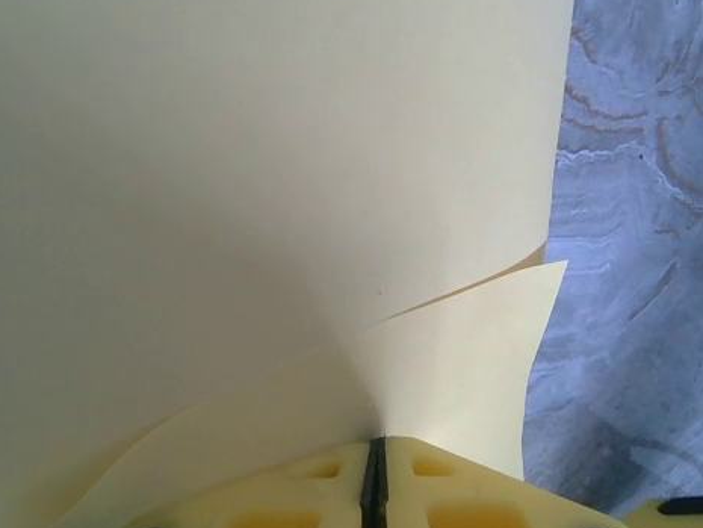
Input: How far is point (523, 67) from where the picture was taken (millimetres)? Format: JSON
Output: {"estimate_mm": 87}
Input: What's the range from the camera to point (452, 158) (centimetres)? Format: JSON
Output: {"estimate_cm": 8.3}
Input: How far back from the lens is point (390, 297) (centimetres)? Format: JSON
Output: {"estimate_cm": 8.5}
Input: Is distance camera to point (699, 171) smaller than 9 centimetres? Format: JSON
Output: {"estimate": false}
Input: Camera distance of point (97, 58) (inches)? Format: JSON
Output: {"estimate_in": 1.9}
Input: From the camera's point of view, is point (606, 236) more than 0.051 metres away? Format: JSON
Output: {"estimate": true}
